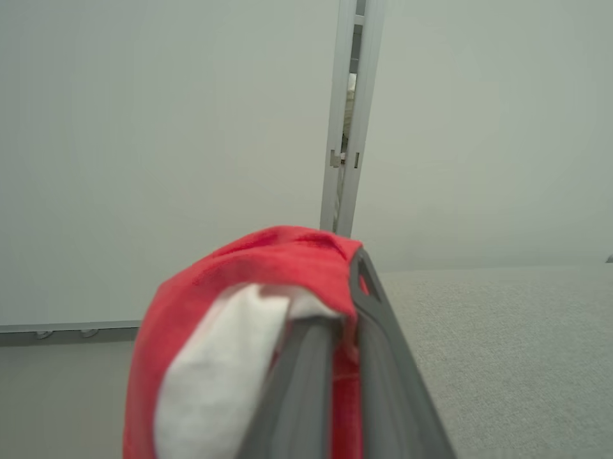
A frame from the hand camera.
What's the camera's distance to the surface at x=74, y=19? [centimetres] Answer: 55.0
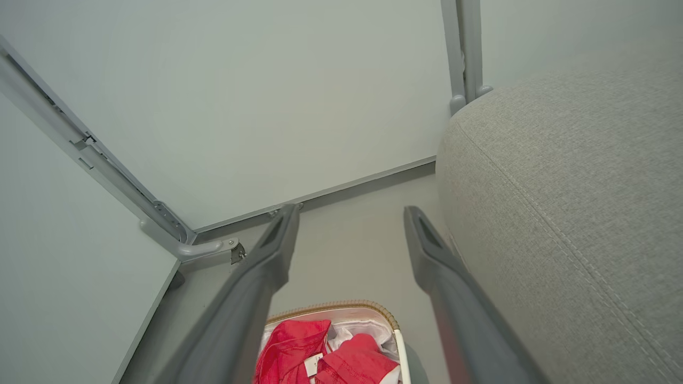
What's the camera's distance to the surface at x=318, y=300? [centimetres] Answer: 67.0
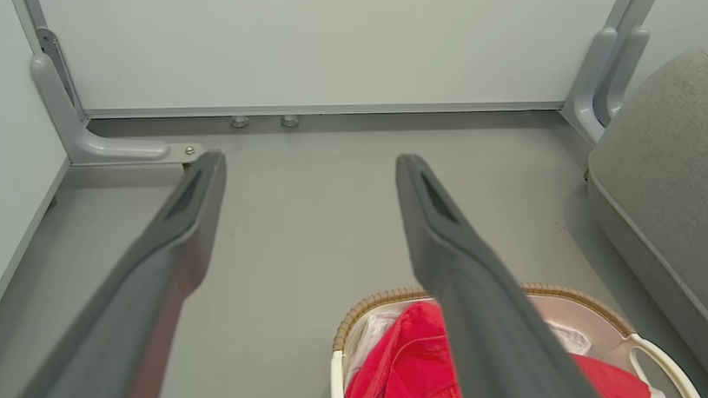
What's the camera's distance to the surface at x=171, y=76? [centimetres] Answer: 73.0
